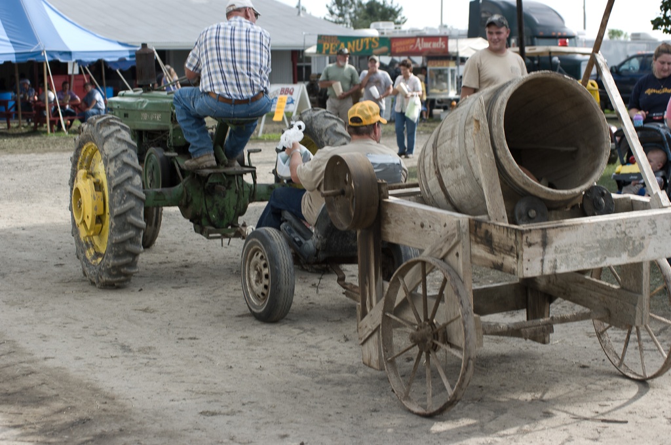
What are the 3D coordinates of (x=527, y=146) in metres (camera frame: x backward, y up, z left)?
(-8.31, 0.39, -0.98)

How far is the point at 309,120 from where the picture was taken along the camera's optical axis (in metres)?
13.8

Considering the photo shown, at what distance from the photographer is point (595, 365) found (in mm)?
9132

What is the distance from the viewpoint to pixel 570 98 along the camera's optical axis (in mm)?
7869

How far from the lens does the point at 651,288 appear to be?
40.4ft

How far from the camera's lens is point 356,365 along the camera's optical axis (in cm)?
928

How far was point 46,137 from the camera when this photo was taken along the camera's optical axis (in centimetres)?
3820

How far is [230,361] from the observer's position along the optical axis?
30.8ft

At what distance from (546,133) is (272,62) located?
54.6 metres

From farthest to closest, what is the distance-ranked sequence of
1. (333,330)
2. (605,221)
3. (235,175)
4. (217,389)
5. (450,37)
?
(450,37)
(235,175)
(333,330)
(217,389)
(605,221)

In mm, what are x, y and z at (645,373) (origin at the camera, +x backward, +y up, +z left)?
(-8537, -791, -1618)

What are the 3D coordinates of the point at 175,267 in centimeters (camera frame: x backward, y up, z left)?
(-1409, -39, 138)

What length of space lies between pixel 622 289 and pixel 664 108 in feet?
23.3

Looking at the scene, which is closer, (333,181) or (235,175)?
(333,181)

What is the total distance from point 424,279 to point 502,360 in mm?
1806

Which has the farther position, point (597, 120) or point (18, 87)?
point (18, 87)

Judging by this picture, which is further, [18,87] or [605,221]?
[18,87]

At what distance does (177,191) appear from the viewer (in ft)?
42.2

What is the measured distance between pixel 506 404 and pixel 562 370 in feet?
3.41

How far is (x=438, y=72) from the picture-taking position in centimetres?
5267

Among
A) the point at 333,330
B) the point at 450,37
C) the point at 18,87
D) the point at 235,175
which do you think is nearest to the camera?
the point at 333,330

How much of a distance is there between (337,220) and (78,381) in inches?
63.8

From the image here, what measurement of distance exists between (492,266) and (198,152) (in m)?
5.75
